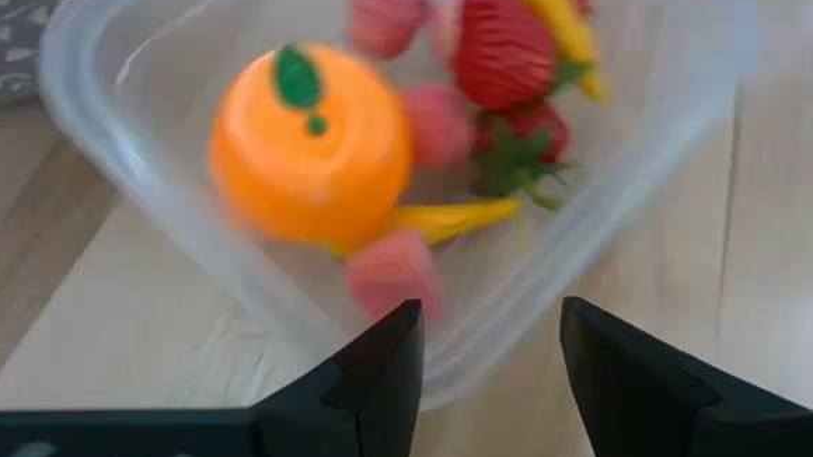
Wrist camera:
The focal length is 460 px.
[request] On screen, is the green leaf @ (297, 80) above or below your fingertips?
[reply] above
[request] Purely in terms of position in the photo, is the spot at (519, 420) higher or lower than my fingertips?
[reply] lower
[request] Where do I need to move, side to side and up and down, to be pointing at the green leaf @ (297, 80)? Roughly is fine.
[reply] 5 cm to the left, then 5 cm up
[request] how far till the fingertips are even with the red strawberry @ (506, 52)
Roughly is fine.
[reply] 6 cm
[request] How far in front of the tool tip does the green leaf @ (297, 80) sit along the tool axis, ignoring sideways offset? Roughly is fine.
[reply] 3 cm
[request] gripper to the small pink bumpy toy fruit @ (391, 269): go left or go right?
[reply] left
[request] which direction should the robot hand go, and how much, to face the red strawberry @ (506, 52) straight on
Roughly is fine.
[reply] 1 cm to the right, then 6 cm up
